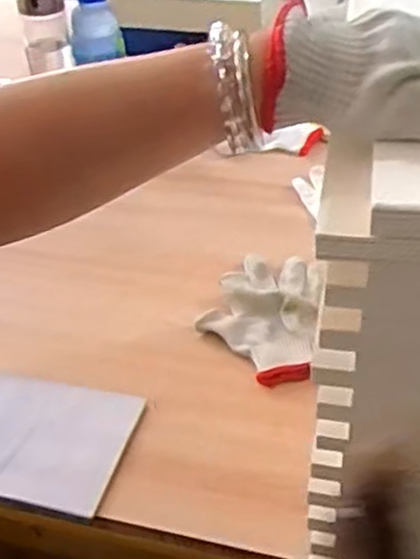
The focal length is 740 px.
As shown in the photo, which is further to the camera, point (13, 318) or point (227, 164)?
point (227, 164)

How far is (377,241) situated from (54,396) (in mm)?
419

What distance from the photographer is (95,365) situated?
27.16 inches

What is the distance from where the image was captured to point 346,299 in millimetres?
332

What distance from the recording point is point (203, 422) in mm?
624

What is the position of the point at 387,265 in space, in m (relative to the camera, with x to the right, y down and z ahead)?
(0.076, -0.006, 0.317)

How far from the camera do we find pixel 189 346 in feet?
2.311

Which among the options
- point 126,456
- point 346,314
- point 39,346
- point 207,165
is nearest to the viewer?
point 346,314

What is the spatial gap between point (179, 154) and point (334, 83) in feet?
0.272

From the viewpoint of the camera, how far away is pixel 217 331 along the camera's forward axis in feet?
2.332

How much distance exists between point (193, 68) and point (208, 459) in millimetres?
342

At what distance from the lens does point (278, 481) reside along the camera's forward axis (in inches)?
22.45

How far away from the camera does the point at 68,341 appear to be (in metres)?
0.721

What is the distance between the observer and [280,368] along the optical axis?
65.9 cm

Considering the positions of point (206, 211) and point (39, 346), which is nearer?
point (39, 346)

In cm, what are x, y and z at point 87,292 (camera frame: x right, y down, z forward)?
(-13.0, 1.4, 78.7)

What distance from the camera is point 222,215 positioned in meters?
0.895

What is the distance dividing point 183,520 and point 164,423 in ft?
0.314

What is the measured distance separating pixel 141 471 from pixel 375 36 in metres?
0.380

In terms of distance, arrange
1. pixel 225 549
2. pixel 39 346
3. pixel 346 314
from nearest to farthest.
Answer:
pixel 346 314 → pixel 225 549 → pixel 39 346

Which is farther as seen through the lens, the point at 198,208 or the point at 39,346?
the point at 198,208

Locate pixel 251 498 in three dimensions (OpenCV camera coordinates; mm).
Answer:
(32, 167, 561)
